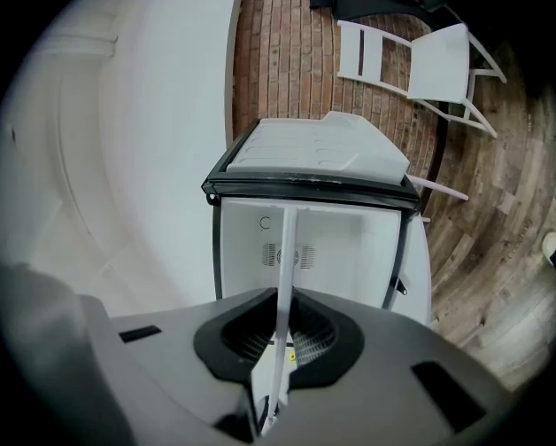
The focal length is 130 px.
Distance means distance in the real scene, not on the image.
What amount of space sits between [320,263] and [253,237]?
0.270 meters

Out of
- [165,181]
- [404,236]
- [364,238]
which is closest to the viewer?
[404,236]

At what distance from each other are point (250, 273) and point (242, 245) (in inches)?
6.03

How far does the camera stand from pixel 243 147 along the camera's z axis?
1.041 feet

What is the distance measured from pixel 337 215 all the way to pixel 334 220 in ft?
0.074

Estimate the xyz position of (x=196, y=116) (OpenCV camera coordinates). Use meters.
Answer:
(-0.424, -0.548, 0.519)

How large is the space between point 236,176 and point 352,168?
21.3cm

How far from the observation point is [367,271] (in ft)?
1.209

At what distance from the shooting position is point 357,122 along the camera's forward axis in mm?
332

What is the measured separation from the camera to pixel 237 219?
349 millimetres

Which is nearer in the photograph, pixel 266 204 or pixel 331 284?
pixel 266 204

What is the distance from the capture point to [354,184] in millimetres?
209

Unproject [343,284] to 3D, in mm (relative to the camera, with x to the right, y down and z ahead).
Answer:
(247, 233, 454)

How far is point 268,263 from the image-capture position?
49.6 centimetres

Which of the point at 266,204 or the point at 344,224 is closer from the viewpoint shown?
the point at 266,204

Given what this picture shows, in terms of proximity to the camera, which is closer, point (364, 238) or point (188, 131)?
point (364, 238)

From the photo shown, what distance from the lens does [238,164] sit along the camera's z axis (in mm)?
247

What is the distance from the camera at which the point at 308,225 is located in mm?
472

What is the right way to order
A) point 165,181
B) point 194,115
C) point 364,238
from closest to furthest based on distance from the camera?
1. point 364,238
2. point 194,115
3. point 165,181

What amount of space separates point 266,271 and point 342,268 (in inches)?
11.46

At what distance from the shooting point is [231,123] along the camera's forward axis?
2.005 feet

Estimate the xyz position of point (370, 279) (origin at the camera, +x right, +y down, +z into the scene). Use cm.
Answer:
(28.7, 17.7, 34.8)

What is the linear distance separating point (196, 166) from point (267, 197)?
655mm
